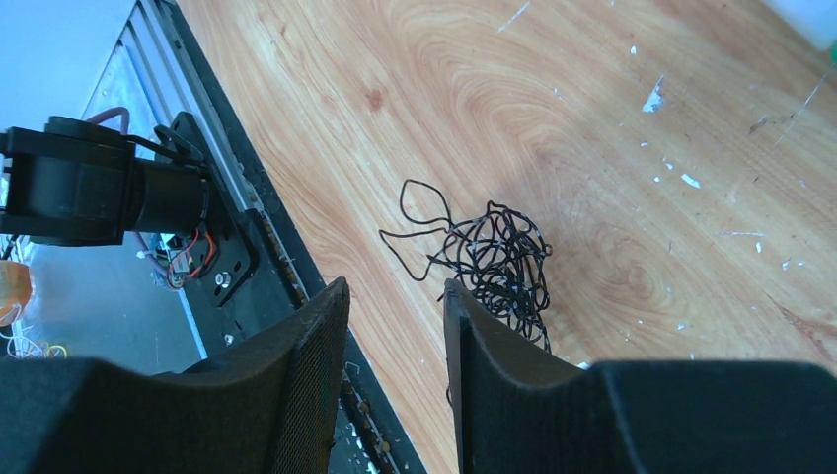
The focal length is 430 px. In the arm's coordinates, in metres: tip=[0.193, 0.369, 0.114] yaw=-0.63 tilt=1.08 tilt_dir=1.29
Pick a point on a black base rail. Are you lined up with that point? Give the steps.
Black base rail: at (212, 211)
Going straight down, the gripper lands at: (502, 287)
Gap right in the picture: about -0.274 m
Gap up in the picture: about 0.065 m
Picture right, in the arm's axes = (cos(yaw), sin(yaw)) = (cos(-0.63), sin(-0.63)) = (0.808, -0.589)
Picture up, in the arm's axes = (-sin(yaw), cos(yaw)) = (0.589, 0.808)
Move = gap right * picture right + gap up * picture up = -0.274 * (0.808, -0.589) + 0.065 * (0.589, 0.808) = (-0.183, 0.214) m
New position = tip + move = (0.193, 0.369) + (-0.183, 0.214) = (0.010, 0.583) m
Length of the move = sqrt((-0.183)^2 + 0.214^2) = 0.282 m
Lined up (within 0.02 m)? 0.282 >= 0.02, so no
